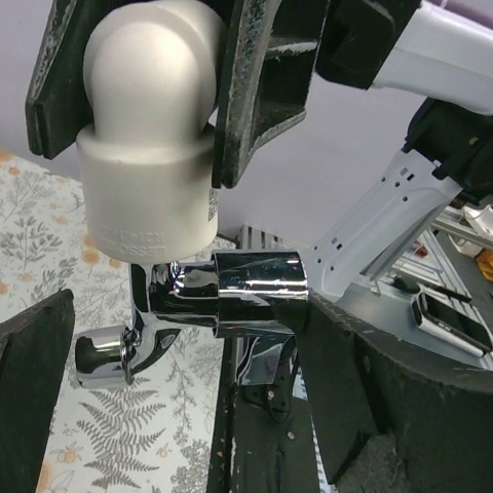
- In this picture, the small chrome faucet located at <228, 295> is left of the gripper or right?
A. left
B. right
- B
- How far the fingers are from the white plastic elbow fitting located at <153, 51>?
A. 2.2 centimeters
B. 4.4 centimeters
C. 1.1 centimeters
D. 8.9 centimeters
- D
